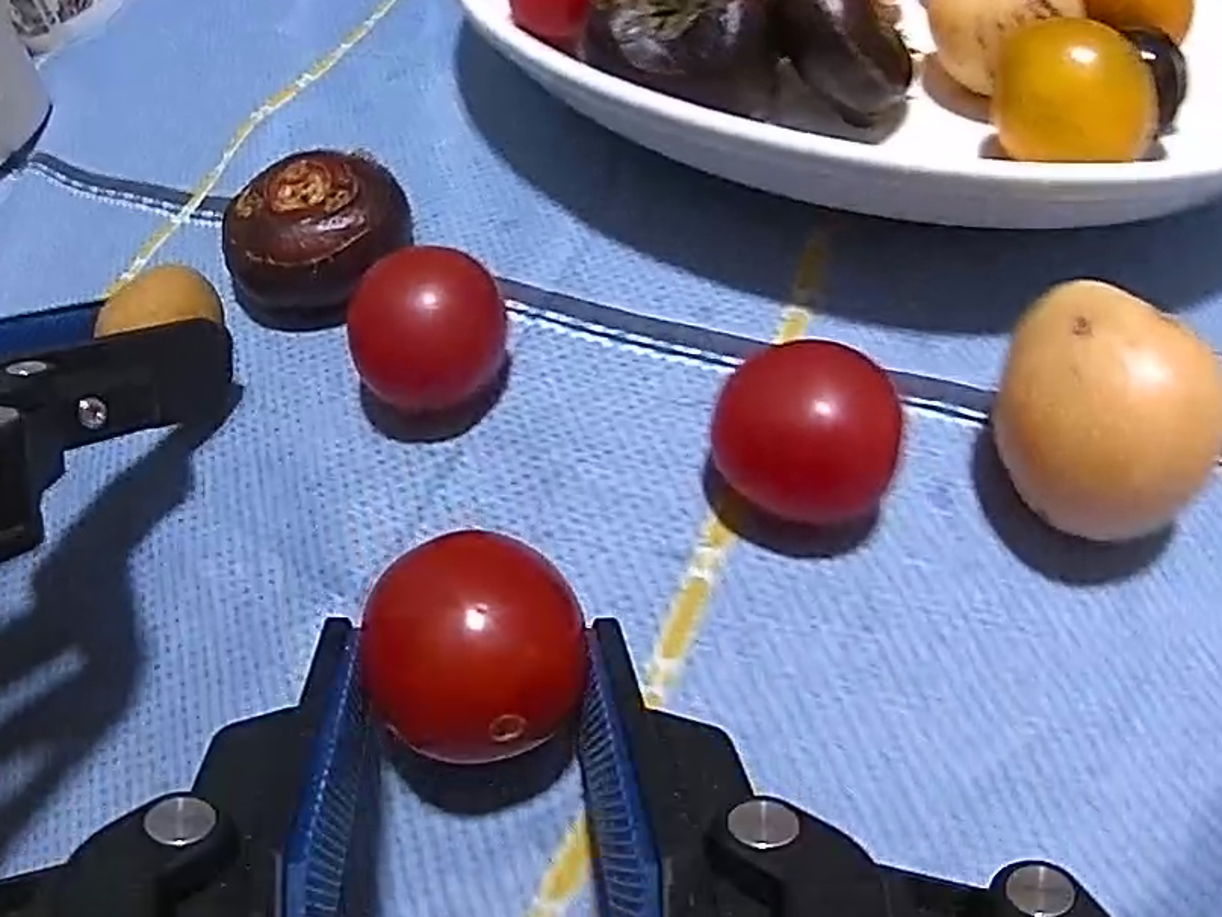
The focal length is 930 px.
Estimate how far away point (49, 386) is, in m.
0.135
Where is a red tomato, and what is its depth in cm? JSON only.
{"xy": [472, 634], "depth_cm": 11.0}
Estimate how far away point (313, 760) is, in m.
0.089
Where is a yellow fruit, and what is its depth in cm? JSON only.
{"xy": [1070, 94], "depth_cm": 14.9}
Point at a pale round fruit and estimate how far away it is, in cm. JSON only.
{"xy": [1112, 409], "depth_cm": 11.5}
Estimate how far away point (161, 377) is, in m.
0.168
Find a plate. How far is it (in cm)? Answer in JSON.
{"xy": [909, 162], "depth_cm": 14.3}
